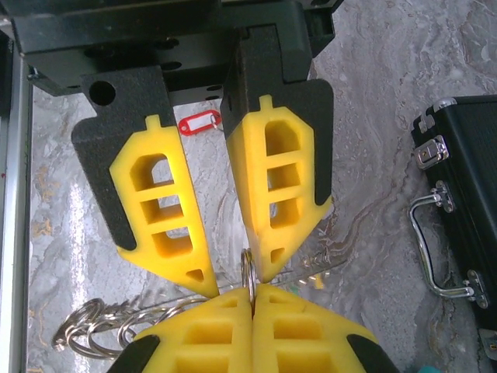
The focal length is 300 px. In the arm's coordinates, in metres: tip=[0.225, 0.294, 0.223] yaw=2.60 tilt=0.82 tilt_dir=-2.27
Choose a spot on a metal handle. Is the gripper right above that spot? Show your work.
Metal handle: at (464, 291)
Going straight down, the gripper lands at: (215, 303)
Gap right in the image ~ 0.238 m
Gap up in the image ~ 0.006 m
Image right, in the arm's axes = (cos(yaw), sin(yaw)) = (cos(2.60), sin(2.60)) = (-0.857, 0.516)
Image up, in the arm's axes = (-sin(yaw), cos(yaw)) = (-0.516, -0.857)
Move = gap right * image right + gap up * image up = 0.238 * (-0.857, 0.516) + 0.006 * (-0.516, -0.857) = (-0.207, 0.118) m
New position = tip + move = (0.225, 0.294) + (-0.207, 0.118) = (0.018, 0.412) m
Distance to move = sqrt((-0.207)**2 + 0.118**2) = 0.238 m
Lined up (within 0.02 m)? 0.238 >= 0.02, so no
